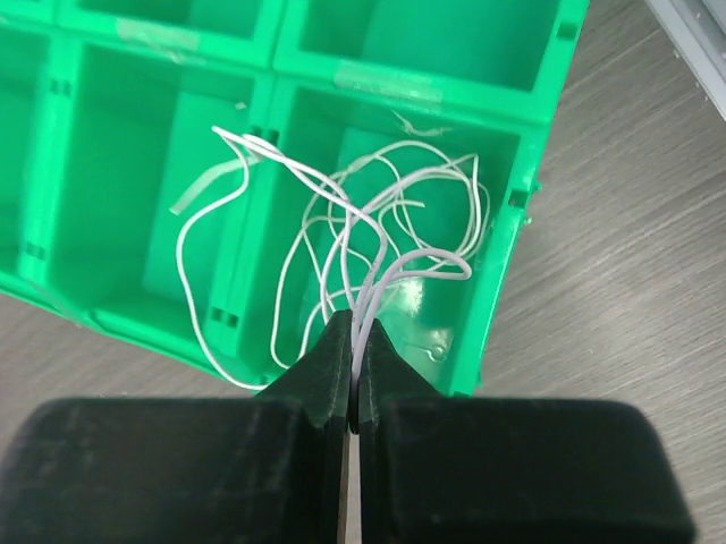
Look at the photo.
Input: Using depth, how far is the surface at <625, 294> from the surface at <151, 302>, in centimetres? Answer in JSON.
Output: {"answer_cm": 29.4}
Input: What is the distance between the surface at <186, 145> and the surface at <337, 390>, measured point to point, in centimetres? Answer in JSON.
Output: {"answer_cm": 26.8}
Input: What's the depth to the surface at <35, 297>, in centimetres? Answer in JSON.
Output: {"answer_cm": 29.7}
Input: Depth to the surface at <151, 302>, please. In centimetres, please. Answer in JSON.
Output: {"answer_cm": 29.9}
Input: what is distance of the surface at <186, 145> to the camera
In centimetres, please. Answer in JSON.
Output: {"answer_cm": 30.1}
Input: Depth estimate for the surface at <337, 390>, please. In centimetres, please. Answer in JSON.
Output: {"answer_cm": 8.5}
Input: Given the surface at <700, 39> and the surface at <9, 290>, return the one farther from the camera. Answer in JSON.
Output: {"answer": "surface at <9, 290>"}
